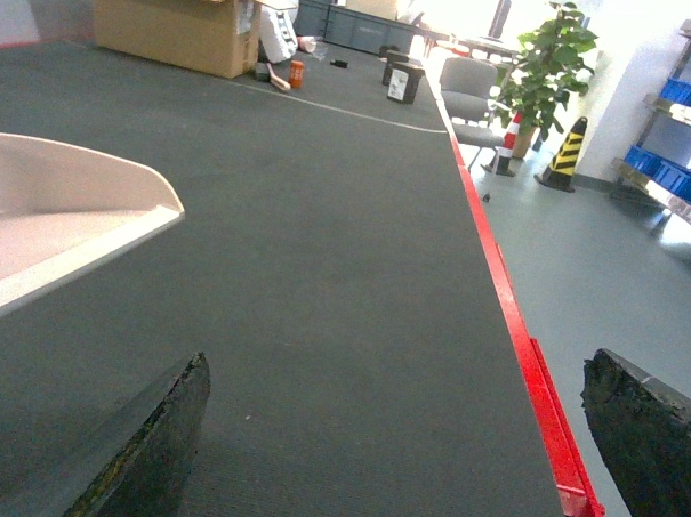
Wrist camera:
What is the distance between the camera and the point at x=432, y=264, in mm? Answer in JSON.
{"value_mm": 718}

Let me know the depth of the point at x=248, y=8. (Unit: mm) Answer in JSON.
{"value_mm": 1517}

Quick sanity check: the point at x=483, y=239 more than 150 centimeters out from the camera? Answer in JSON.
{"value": false}

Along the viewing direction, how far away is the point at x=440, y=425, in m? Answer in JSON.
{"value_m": 0.435}

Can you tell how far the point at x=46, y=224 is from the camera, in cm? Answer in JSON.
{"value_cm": 32.4}

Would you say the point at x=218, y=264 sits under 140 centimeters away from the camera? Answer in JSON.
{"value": true}

